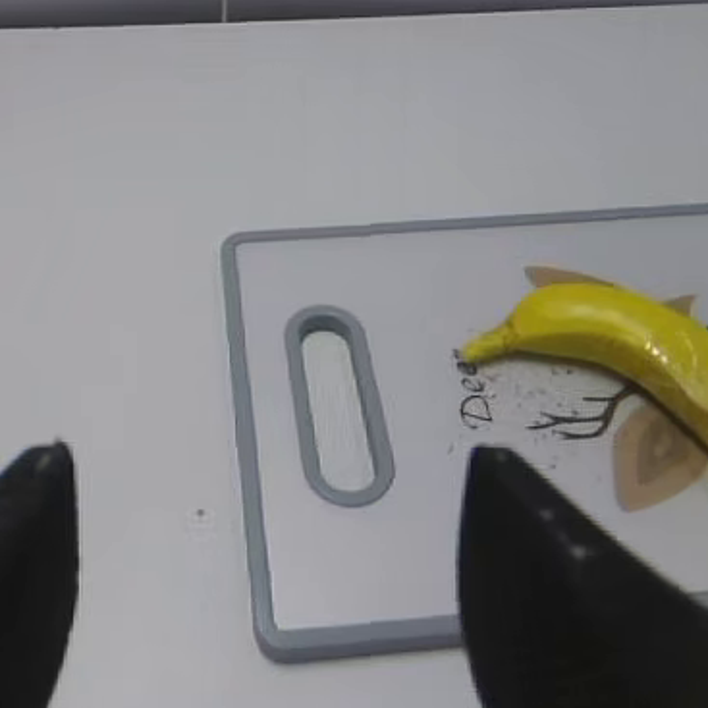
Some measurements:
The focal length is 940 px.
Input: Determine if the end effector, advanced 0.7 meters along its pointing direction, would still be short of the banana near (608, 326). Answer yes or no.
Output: No
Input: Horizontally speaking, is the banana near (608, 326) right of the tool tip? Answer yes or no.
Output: Yes
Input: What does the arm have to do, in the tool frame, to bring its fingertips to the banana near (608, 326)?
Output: 0.160 meters right, 0.107 meters down, 0.301 meters forward
